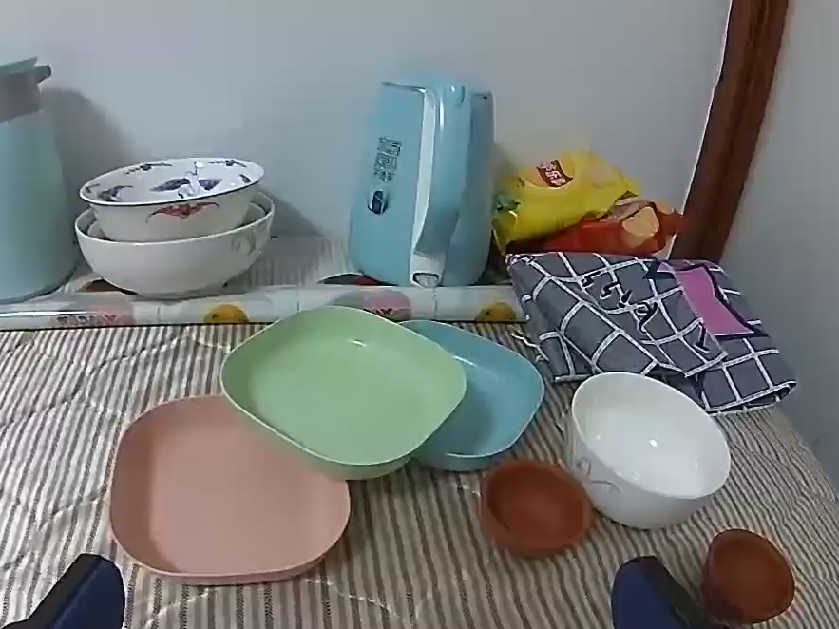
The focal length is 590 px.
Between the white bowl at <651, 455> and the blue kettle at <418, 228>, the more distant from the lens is the blue kettle.
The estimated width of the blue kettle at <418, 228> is 13 cm.
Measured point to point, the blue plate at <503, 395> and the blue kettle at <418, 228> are 17 cm apart.
